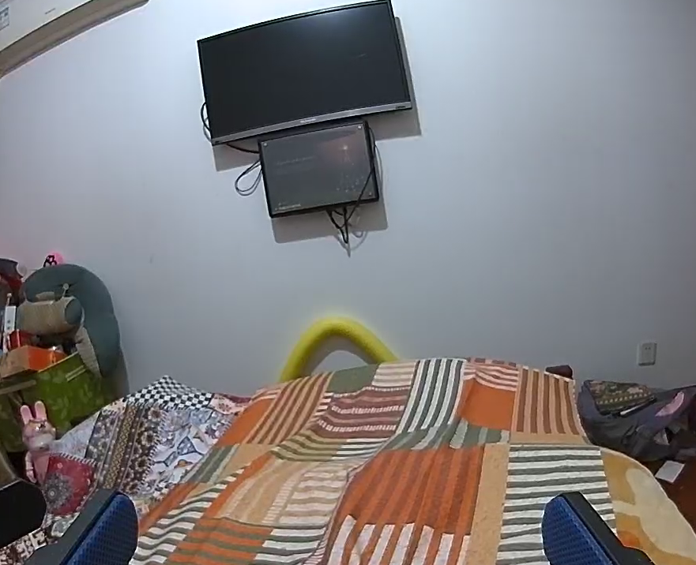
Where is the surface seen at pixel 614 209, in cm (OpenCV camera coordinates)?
(100.2, -31.2, 164.8)

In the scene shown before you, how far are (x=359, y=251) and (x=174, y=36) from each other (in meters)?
1.149

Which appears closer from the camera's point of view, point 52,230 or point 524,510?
point 524,510

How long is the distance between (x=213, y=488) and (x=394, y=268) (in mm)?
1220

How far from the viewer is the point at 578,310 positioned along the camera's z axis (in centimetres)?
172.2

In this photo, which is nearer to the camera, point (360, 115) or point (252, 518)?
point (252, 518)

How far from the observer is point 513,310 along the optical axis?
5.723 ft

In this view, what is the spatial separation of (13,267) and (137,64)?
39.15 inches

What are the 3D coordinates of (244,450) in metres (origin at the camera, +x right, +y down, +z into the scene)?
(-0.199, 0.317, 0.878)

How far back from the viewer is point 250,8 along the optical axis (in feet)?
5.423

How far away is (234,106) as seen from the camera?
65.14 inches

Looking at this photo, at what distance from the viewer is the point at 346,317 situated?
180.5 cm

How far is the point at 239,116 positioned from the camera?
1658 millimetres

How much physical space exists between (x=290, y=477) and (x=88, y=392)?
4.554 ft

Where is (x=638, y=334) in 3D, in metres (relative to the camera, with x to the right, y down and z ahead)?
(1.173, 0.165, 1.713)

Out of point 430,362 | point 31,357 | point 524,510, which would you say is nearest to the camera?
point 524,510

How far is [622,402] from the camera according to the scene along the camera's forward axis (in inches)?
56.93

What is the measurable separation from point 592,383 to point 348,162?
1.193 metres

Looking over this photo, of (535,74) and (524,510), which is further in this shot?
(535,74)

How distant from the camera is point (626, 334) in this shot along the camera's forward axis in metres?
1.718

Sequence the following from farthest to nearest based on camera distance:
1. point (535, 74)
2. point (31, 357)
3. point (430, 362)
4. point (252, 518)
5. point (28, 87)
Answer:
point (28, 87) > point (535, 74) > point (31, 357) > point (430, 362) > point (252, 518)

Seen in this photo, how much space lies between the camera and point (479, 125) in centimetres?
165.3

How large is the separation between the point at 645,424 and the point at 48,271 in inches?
92.12
